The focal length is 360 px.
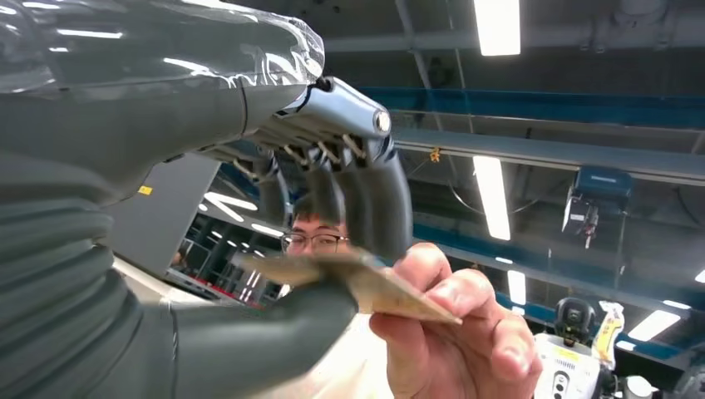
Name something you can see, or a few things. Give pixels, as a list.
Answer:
- card (378,287)

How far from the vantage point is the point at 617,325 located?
1.77 meters

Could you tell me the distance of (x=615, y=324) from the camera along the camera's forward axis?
5.817 feet
